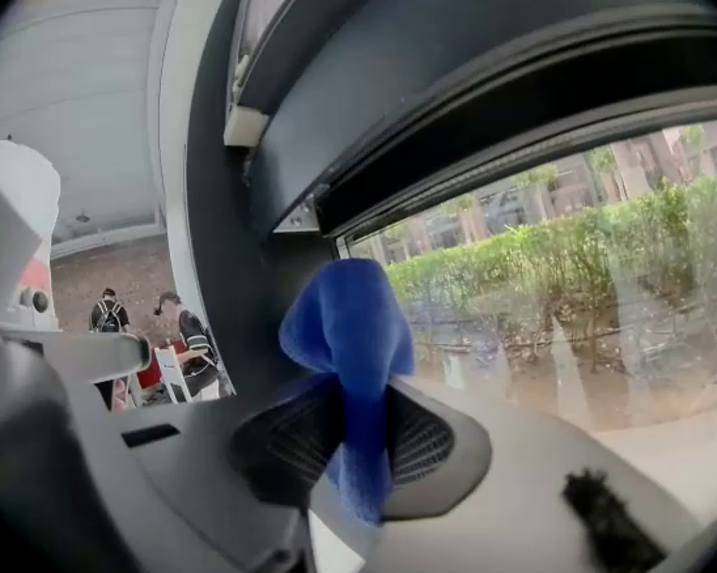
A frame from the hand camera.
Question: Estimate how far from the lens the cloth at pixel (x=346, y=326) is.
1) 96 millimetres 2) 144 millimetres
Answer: 1) 96 millimetres

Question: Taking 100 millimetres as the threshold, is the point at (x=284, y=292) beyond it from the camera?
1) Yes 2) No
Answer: 1) Yes

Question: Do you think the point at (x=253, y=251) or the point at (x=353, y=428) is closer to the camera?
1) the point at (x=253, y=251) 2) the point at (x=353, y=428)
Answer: 2) the point at (x=353, y=428)

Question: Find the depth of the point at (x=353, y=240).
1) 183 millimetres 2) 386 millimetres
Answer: 1) 183 millimetres

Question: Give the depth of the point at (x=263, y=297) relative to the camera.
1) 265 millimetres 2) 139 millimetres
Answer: 2) 139 millimetres

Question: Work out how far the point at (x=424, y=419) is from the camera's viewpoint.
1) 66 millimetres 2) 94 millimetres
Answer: 1) 66 millimetres

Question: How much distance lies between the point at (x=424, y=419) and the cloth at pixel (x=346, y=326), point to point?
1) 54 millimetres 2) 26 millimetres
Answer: 1) 54 millimetres

